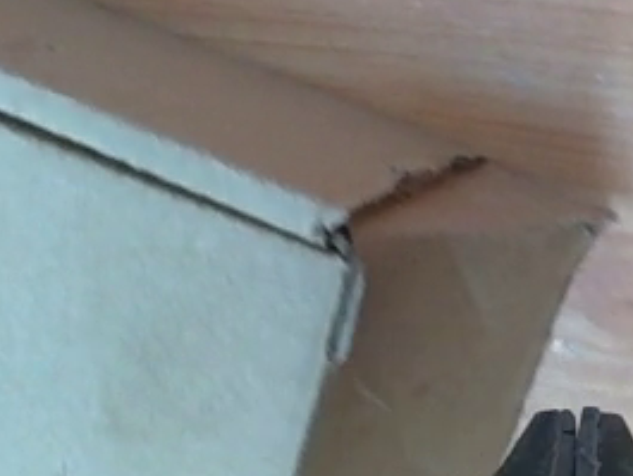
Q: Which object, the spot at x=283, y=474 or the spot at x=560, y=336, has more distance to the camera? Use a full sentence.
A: In this photo, of the spot at x=283, y=474 and the spot at x=560, y=336, the more distant one is the spot at x=560, y=336.
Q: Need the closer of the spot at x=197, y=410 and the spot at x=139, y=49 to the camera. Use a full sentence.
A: From the camera's viewpoint, the closer of the spot at x=197, y=410 and the spot at x=139, y=49 is the spot at x=197, y=410.
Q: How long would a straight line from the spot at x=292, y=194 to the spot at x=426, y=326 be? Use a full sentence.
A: The distance separating the spot at x=292, y=194 and the spot at x=426, y=326 is roughly 0.029 meters.
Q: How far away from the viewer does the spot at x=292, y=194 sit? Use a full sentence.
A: The depth at the spot at x=292, y=194 is 0.128 meters.
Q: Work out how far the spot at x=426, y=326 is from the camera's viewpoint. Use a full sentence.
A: The spot at x=426, y=326 appears at a camera distance of 0.143 meters.
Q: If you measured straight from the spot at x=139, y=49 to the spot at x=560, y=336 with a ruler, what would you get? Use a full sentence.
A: The straight-line distance between the spot at x=139, y=49 and the spot at x=560, y=336 is 0.084 meters.
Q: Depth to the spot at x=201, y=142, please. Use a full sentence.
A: In camera coordinates, the spot at x=201, y=142 has a depth of 0.138 meters.
